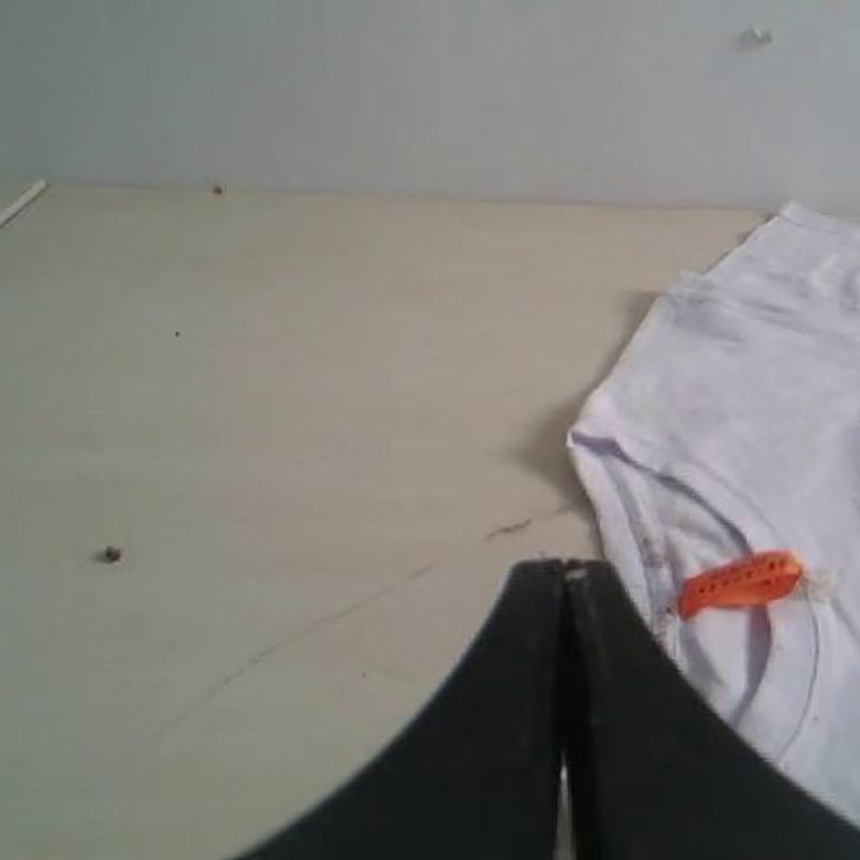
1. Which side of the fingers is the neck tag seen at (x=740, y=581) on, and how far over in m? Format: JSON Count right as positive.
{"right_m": 0.07}
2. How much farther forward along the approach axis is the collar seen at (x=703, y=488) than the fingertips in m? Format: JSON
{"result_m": 0.26}
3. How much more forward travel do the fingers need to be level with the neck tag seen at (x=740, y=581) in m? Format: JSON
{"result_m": 0.19}
